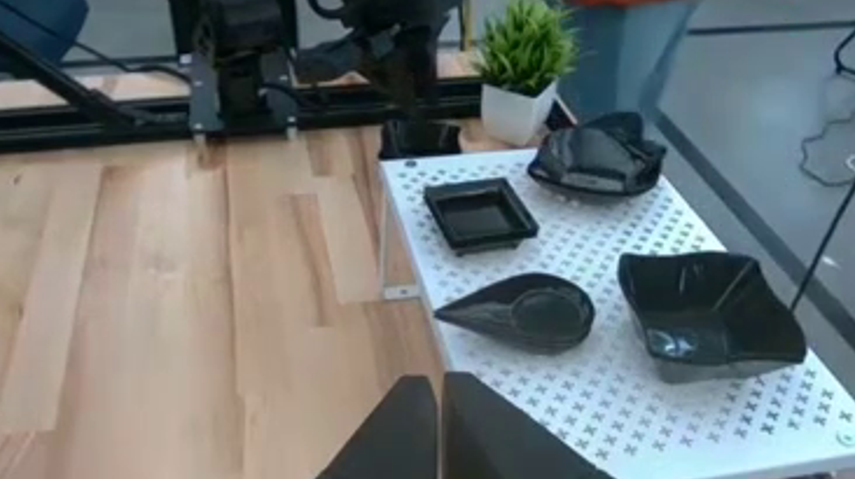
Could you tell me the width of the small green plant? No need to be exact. approximately 4 in
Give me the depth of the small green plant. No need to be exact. approximately 32 in
